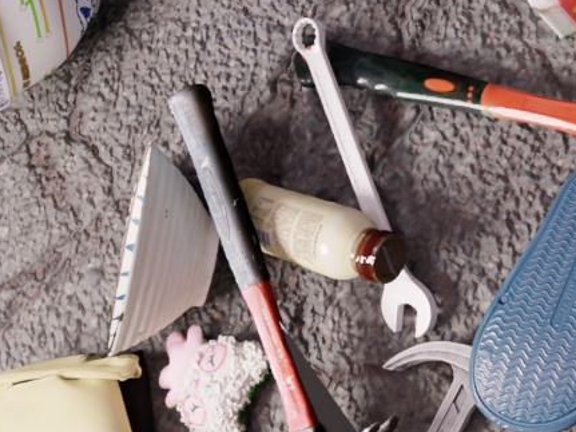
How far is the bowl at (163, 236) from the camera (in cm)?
100.5
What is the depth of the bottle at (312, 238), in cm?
95.9
